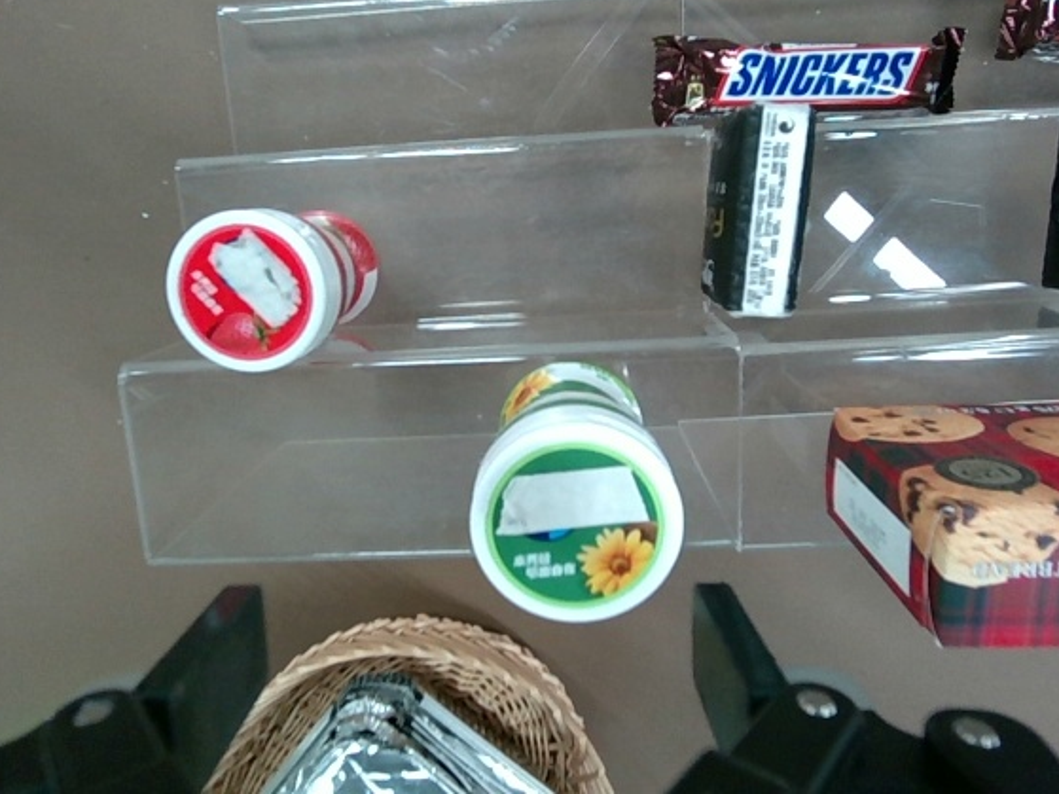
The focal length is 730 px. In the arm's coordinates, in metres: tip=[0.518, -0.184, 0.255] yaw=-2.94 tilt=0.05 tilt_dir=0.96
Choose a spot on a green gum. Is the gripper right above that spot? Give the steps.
Green gum: at (574, 510)
Going straight down, the gripper lands at: (495, 527)
Gap right in the picture ≈ 0.020 m
Gap up in the picture ≈ 0.005 m
Picture right, in the arm's axes = (cos(yaw), sin(yaw)) = (cos(-2.94), sin(-2.94)) = (-0.980, -0.200)
Picture up, in the arm's axes = (-sin(yaw), cos(yaw)) = (0.200, -0.980)
Move = gap right × picture right + gap up × picture up = 0.020 × (-0.980, -0.200) + 0.005 × (0.200, -0.980) = (-0.019, -0.009) m
Target = tip + move = (0.518, -0.184) + (-0.019, -0.009) = (0.499, -0.193) m
Length of the move = √((-0.019)² + (-0.009)²) = 0.021 m
Lined up (within 0.02 m)? 0.021 ≥ 0.02, so no
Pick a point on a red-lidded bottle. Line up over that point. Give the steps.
Red-lidded bottle: at (258, 288)
Going straight down, the gripper lands at: (495, 527)
Gap right in the picture ≈ -0.081 m
Gap up in the picture ≈ 0.057 m
Picture right, in the arm's axes = (cos(yaw), sin(yaw)) = (cos(-2.94), sin(-2.94)) = (-0.980, -0.200)
Picture up, in the arm's axes = (-sin(yaw), cos(yaw)) = (0.200, -0.980)
Move = gap right × picture right + gap up × picture up = -0.081 × (-0.980, -0.200) + 0.057 × (0.200, -0.980) = (0.091, -0.040) m
Target = tip + move = (0.518, -0.184) + (0.091, -0.040) = (0.609, -0.224) m
Length of the move = √(0.091² + (-0.040)²) = 0.099 m
Lined up already (within 0.02 m)? 0.099 ≥ 0.02, so no
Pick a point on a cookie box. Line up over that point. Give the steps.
Cookie box: at (984, 518)
Going straight down, the gripper lands at: (495, 527)
Gap right in the picture ≈ 0.123 m
Gap up in the picture ≈ 0.002 m
Picture right, in the arm's axes = (cos(yaw), sin(yaw)) = (cos(-2.94), sin(-2.94)) = (-0.980, -0.200)
Picture up, in the arm's axes = (-sin(yaw), cos(yaw)) = (0.200, -0.980)
Move = gap right × picture right + gap up × picture up = 0.123 × (-0.980, -0.200) + 0.002 × (0.200, -0.980) = (-0.120, -0.027) m
Target = tip + move = (0.518, -0.184) + (-0.120, -0.027) = (0.398, -0.211) m
Length of the move = √((-0.120)² + (-0.027)²) = 0.123 m
Lined up already (within 0.02 m)? 0.123 ≥ 0.02, so no
